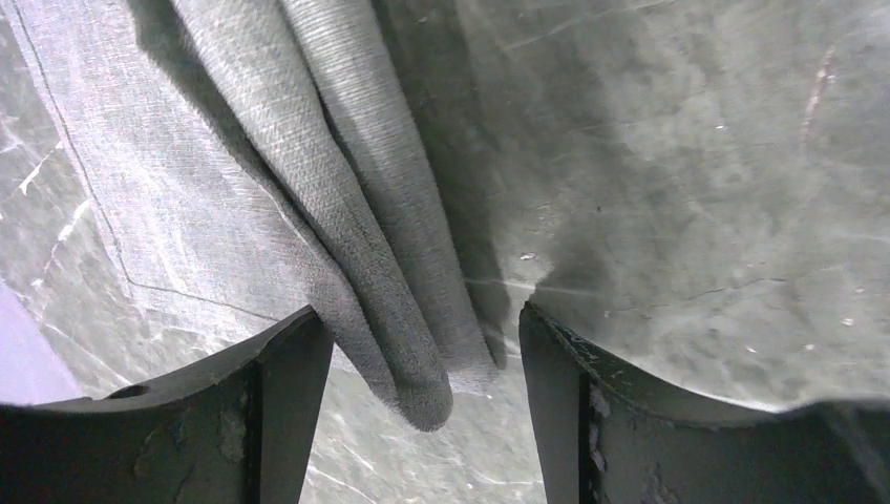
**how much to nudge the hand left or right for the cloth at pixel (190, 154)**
106 millimetres to the left

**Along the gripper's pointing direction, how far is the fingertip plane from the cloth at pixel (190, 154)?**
77 millimetres

